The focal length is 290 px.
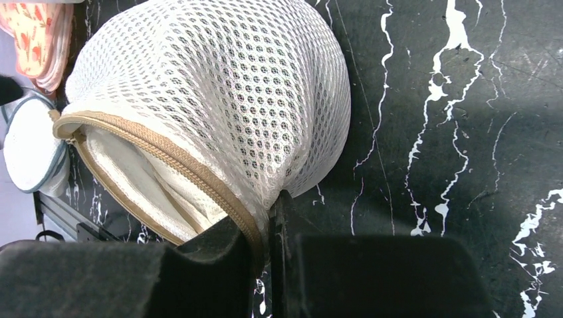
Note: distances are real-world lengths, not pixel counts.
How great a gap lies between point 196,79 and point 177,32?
0.023 m

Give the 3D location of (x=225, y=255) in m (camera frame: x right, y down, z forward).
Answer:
(-0.013, 0.023, 0.068)

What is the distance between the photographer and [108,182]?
17.8 centimetres

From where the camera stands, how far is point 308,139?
0.128m

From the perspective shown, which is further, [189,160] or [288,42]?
[288,42]

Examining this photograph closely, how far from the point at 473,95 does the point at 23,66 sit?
0.616 m

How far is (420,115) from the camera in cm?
17.1

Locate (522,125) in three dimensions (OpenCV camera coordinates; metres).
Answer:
(0.122, -0.017, 0.144)

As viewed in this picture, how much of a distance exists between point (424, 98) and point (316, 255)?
0.521 ft

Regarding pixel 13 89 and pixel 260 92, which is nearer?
pixel 260 92

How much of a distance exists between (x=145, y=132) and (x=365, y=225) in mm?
159

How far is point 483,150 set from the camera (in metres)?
0.155

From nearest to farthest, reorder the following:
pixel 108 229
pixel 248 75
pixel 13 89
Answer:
1. pixel 248 75
2. pixel 13 89
3. pixel 108 229

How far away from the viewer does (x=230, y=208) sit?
0.312 ft

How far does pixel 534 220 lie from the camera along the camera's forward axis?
146mm

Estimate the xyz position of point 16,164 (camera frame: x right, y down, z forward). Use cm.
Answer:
(-45.3, 1.0, 48.9)

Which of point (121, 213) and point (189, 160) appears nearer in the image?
point (189, 160)

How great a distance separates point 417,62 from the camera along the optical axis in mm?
168

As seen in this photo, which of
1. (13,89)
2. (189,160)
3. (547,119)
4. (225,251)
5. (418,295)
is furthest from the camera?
(13,89)

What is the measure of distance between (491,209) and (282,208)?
123 millimetres

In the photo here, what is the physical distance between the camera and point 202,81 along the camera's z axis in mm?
109

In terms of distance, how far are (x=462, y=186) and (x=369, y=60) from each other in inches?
3.71

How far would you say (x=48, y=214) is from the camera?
2.061 ft
